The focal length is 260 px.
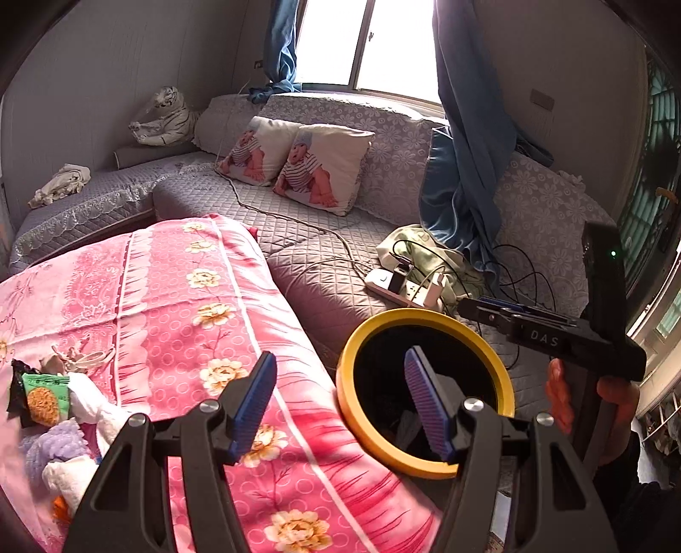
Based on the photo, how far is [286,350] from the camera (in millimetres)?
305

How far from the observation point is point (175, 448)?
2.44 inches

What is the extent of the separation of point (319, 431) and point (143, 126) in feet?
7.386

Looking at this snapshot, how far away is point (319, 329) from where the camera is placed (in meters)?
0.600

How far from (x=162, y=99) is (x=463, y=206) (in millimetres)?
2092

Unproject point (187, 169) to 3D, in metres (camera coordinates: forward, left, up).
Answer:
(1.191, 0.870, 0.686)

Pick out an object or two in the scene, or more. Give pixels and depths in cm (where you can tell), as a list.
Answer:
- yellow-rimmed bin (379, 383)
- pink quilt (192, 298): 30.9 cm
- green wrapper (45, 394)

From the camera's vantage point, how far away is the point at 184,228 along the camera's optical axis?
43.4cm

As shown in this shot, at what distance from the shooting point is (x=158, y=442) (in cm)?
6.0

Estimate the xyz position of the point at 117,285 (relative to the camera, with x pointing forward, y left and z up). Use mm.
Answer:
(297, 347, 6)

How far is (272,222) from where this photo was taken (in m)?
0.814

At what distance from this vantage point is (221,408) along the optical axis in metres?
0.076

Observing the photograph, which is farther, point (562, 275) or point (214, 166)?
point (214, 166)

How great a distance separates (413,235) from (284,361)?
0.564 metres

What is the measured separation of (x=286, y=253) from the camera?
686 millimetres

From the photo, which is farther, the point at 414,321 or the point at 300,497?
the point at 414,321

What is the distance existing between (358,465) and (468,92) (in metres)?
1.079

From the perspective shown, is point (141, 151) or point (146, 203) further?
point (141, 151)
